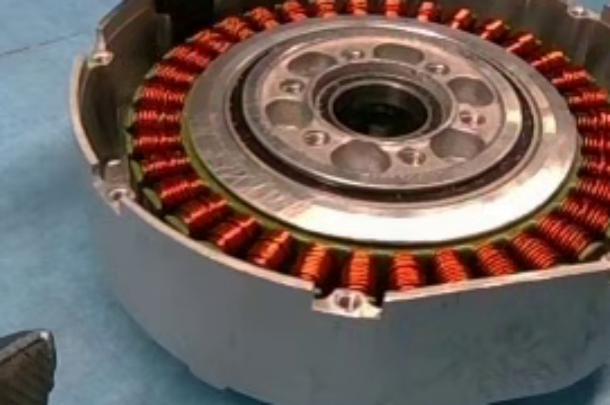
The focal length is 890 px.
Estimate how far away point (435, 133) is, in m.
0.13
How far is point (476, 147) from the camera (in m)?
0.14
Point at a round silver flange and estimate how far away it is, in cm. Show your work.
Location: (469, 154)
Endpoints: (187, 131), (575, 131)
Size in the image = 575 - 187 = 388 px
Actual size ≈ 5.9 cm
Distance from the camera = focal length · actual size / size in the image = 890 · 5.9 / 388 = 13.5 cm
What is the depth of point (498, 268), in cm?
11.7
